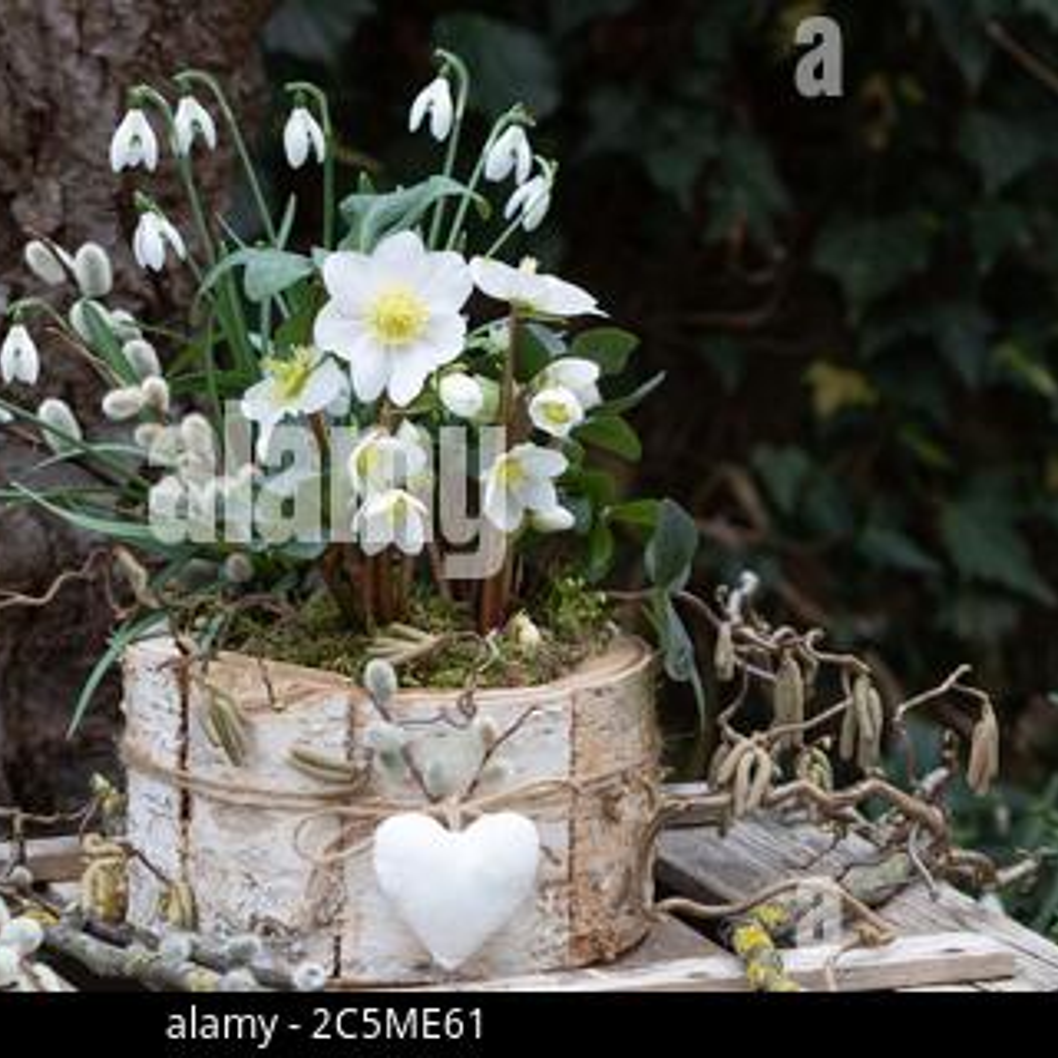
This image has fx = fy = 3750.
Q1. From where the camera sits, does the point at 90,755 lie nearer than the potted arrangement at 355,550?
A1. no

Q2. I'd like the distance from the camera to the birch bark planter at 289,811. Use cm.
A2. 143.2 cm

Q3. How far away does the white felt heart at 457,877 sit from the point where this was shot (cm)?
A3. 139.4 cm

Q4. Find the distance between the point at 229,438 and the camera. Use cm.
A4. 149.4 cm

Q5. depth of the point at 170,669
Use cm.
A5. 146.6 cm

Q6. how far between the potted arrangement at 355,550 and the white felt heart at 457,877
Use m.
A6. 0.154 m

